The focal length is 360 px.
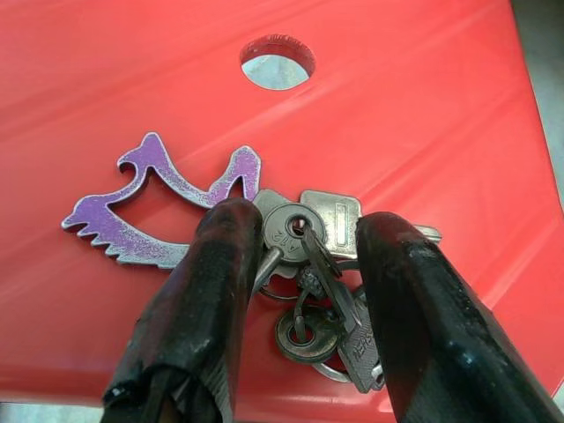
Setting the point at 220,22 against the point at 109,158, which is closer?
the point at 109,158

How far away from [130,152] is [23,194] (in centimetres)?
3.4

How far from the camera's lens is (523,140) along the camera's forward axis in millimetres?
160

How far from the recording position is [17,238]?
103 mm

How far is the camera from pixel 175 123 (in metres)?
0.129

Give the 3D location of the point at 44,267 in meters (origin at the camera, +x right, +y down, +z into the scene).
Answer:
(-0.069, 0.017, 0.102)

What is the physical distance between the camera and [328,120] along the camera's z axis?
0.470 ft

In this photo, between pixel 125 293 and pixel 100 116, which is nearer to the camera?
pixel 125 293

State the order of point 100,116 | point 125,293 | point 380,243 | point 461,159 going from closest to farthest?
point 380,243 < point 125,293 < point 100,116 < point 461,159

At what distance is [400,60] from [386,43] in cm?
1.1

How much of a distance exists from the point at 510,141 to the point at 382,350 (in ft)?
0.423

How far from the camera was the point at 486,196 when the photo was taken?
0.144 metres

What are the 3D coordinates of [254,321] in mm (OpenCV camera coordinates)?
(-8, 34, 105)

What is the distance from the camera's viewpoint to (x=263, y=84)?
0.494 ft

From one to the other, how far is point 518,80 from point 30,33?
21.8 centimetres

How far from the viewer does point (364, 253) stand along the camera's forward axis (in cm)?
8.9

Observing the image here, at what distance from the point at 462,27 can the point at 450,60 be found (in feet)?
0.088

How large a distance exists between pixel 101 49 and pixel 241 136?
6.4 cm

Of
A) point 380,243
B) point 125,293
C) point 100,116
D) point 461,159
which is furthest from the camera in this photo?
point 461,159

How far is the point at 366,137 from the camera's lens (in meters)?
0.143

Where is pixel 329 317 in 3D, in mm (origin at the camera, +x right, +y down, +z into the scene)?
(14, 33, 107)

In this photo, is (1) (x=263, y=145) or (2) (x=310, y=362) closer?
(2) (x=310, y=362)

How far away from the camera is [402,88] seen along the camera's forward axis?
0.158 meters
